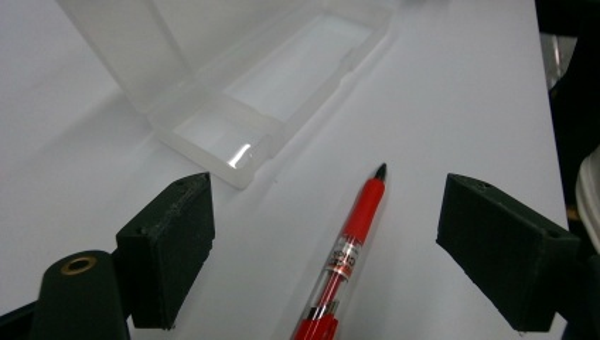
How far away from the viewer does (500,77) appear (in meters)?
0.25

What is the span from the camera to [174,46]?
19.1cm

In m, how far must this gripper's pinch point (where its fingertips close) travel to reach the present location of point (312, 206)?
0.06

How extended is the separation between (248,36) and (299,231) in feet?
0.62

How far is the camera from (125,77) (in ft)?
0.56

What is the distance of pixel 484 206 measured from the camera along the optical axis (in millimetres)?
80

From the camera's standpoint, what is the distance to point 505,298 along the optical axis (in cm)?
7.4

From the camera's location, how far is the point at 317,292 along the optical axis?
13.8cm

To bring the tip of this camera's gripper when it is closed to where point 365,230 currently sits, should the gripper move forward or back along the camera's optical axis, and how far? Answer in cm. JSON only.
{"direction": "forward", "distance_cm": 4.3}

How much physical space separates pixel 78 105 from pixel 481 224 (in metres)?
0.25

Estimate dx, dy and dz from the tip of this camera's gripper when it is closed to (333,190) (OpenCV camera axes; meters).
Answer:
(0.010, 0.004, 0.067)

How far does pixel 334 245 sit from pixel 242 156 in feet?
0.26

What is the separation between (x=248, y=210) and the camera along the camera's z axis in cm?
17.1

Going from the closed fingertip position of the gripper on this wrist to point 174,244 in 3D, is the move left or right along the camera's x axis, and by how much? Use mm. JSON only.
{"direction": "left", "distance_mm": 40}

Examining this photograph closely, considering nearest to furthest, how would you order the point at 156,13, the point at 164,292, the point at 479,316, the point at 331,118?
the point at 164,292 < the point at 479,316 < the point at 156,13 < the point at 331,118

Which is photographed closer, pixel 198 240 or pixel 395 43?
pixel 198 240

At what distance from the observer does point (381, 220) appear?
169mm

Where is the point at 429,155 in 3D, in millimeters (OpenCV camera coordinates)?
(83, -10, 198)

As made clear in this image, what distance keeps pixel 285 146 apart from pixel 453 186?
123mm

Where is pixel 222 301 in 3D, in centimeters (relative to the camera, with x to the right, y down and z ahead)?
(-3.6, 6.1, 14.3)

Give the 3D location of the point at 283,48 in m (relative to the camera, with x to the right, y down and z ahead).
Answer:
(-0.014, -0.104, 0.263)

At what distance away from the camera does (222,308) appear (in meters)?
0.14

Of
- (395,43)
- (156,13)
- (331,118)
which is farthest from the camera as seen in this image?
(395,43)

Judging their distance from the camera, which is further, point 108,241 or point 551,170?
point 551,170

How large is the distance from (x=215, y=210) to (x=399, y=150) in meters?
0.12

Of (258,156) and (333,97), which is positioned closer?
(258,156)

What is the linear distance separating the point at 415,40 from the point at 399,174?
15.6cm
